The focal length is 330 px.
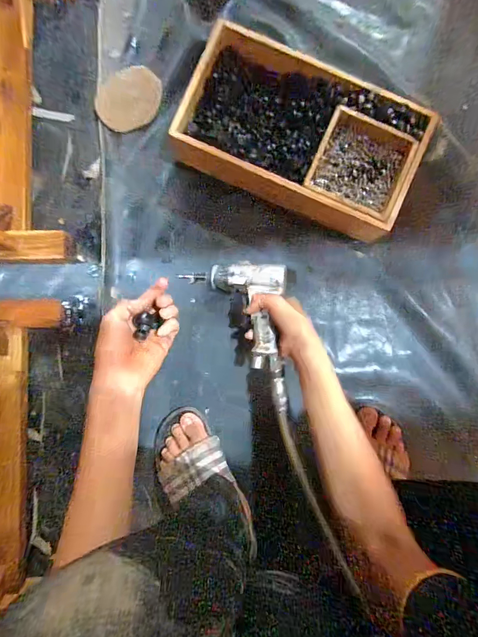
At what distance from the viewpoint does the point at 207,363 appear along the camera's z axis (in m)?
0.581

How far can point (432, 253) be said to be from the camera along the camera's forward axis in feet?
1.901

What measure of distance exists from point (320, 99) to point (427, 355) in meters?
0.461

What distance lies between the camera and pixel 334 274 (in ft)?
1.943

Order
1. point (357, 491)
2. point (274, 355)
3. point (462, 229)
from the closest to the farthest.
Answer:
point (357, 491), point (274, 355), point (462, 229)

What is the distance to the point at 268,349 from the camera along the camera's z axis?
0.503 m

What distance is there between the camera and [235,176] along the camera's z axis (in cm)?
57.6

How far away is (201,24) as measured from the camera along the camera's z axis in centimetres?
55.4

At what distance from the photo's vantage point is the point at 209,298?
577mm

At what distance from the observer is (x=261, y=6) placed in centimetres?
58.5

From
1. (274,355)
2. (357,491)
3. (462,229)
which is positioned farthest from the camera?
(462,229)

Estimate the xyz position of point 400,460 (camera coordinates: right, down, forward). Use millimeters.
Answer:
(257, 225, 527)

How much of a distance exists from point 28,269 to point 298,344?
457 mm

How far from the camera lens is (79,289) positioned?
0.571 meters

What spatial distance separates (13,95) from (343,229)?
59.4cm

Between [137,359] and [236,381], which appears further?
[236,381]

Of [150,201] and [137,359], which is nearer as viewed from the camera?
[137,359]

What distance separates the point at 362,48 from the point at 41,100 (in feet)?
1.887

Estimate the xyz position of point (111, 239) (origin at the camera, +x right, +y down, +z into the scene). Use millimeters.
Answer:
(-214, -133, 559)

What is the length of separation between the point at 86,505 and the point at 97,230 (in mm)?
420

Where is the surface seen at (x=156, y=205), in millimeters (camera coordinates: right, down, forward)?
(-144, -196, 576)

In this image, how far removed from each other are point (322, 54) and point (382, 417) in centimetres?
64.0

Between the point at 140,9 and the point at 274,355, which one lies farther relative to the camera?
the point at 140,9
